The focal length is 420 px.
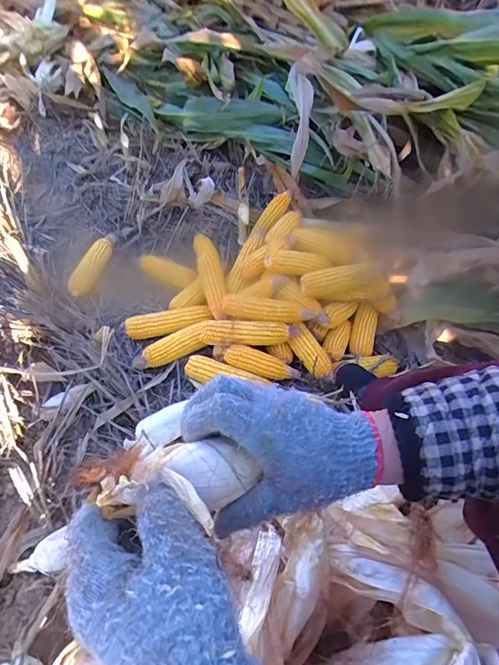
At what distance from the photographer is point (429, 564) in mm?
522

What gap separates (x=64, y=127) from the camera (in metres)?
1.801

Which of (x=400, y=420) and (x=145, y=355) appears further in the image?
(x=145, y=355)

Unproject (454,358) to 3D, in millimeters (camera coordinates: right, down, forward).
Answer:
(509, 64, 1038)

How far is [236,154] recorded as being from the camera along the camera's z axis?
5.330 feet

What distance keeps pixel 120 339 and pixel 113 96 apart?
1.362 metres

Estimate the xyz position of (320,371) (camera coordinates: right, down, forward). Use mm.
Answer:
(155, 86, 906)

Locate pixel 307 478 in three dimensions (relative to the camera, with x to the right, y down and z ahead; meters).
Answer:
(0.043, 0.109, 0.311)

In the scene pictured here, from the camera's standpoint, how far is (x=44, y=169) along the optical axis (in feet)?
5.200

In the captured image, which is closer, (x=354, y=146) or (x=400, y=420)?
(x=400, y=420)

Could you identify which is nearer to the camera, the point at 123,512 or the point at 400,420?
the point at 123,512

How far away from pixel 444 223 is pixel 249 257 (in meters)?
0.611

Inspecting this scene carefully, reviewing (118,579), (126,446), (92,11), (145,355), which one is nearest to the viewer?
(118,579)

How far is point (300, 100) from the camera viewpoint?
4.354 ft

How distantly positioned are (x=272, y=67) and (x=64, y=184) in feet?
3.009

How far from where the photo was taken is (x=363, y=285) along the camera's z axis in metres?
1.045

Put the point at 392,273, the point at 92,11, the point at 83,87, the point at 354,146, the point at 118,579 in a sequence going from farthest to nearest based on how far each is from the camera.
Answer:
the point at 92,11
the point at 83,87
the point at 354,146
the point at 392,273
the point at 118,579

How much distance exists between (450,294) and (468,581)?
68.4cm

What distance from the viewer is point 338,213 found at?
1.258 m

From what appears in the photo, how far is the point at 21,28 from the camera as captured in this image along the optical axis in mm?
2109

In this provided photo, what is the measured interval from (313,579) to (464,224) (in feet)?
3.427

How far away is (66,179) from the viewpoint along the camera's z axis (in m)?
1.529

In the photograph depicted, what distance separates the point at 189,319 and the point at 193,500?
2.560 feet
